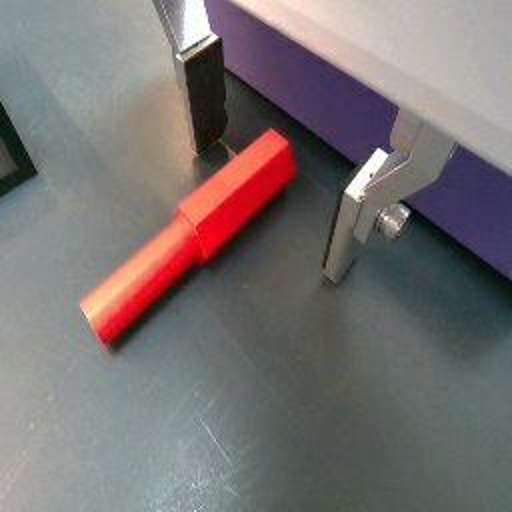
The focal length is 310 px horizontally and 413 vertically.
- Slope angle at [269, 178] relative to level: 64 deg
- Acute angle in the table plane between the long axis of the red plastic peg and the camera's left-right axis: 43 deg
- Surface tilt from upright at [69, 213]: 90 deg
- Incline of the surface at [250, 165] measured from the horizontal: 1 deg
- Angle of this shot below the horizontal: 54 deg
